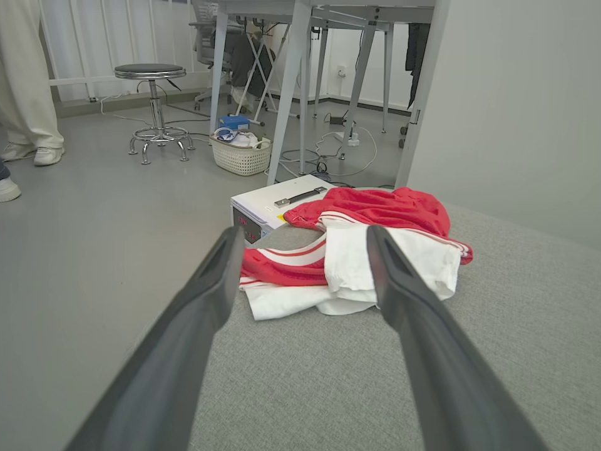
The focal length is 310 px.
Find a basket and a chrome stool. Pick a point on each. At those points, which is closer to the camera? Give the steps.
Basket: at (243, 160), depth ≈ 142.3 cm
Chrome stool: at (159, 133), depth ≈ 162.3 cm
Comparison: 142.3 < 162.3
Closer to the camera: basket
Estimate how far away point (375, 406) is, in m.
0.219
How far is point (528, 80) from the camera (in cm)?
55.9
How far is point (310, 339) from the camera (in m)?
0.267
